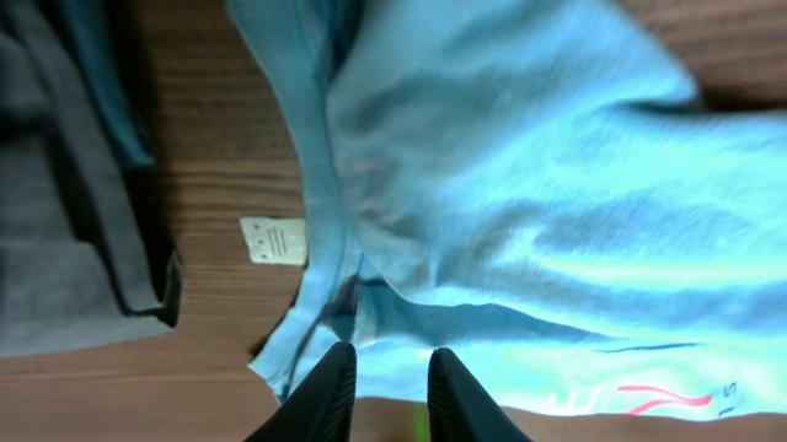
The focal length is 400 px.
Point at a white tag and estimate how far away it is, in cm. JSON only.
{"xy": [274, 235], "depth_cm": 15.6}
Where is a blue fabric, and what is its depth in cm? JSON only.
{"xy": [547, 214], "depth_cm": 12.4}
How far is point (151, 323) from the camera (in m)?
0.138
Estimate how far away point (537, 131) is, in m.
0.108
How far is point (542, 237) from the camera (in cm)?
12.7
